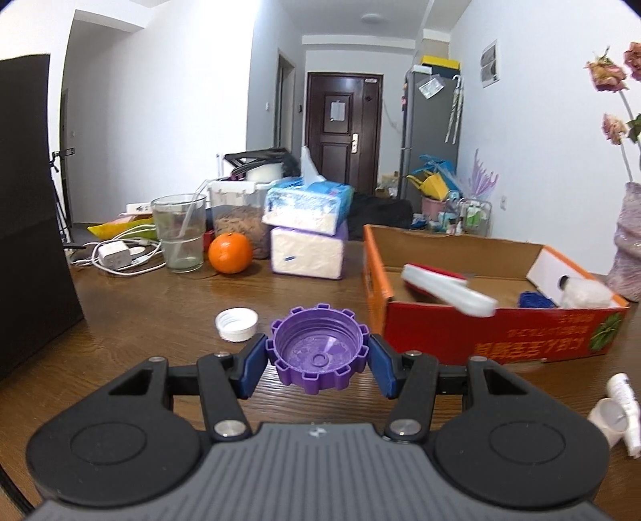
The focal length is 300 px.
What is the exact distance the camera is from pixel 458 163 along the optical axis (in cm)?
253.8

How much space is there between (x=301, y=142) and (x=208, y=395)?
4.549m

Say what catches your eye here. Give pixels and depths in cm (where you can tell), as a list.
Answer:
- purple notched cap [319, 347]: 15.5 cm
- red cardboard box [497, 339]: 22.6 cm
- glass [180, 233]
- blue cap [535, 299]: 33.0 cm
- white block [587, 295]
- small white cap [236, 324]: 28.1 cm

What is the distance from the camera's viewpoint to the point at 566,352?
0.761 ft

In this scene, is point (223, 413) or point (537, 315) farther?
point (537, 315)

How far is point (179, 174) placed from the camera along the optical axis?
2.603 metres

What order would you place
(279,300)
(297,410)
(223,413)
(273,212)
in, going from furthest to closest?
(273,212) > (279,300) > (297,410) > (223,413)

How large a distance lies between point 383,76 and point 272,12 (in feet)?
6.723

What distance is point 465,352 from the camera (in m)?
0.234

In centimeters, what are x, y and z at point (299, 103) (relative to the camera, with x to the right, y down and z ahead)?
(-28.3, -235.3, 386.7)

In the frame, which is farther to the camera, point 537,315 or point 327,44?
point 327,44

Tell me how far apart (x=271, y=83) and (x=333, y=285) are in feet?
10.332

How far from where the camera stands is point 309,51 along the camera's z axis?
3726 millimetres

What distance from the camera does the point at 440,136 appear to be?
8.346ft

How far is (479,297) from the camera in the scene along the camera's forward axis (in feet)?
0.602

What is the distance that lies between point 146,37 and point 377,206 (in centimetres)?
305.0

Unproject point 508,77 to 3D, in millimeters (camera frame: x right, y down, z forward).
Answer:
(1202, -1206, 1338)

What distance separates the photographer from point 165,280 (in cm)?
38.6
